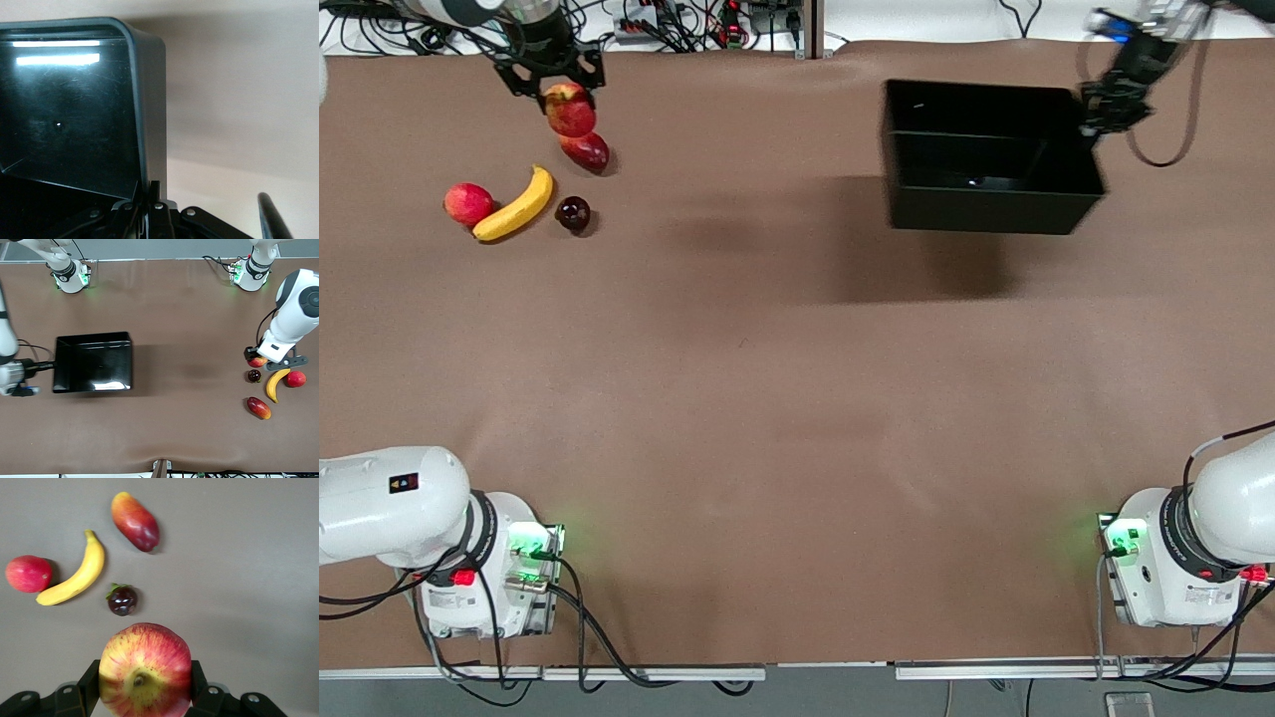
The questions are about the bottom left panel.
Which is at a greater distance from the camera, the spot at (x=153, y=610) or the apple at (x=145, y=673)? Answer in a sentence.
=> Out of the spot at (x=153, y=610) and the apple at (x=145, y=673), the one further from the camera is the spot at (x=153, y=610).
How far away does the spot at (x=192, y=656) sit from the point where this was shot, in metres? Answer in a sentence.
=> Measured from the camera, the spot at (x=192, y=656) is 0.458 metres away.
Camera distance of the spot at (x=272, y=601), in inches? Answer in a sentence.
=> Seen from the camera, the spot at (x=272, y=601) lies at a depth of 16.8 inches.
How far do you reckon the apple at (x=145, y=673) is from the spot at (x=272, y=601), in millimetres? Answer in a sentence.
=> Between the apple at (x=145, y=673) and the spot at (x=272, y=601), the distance is 384 millimetres.
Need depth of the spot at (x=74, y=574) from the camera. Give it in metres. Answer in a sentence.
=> Measured from the camera, the spot at (x=74, y=574) is 0.418 metres away.
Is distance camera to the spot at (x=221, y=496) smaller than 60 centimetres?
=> yes
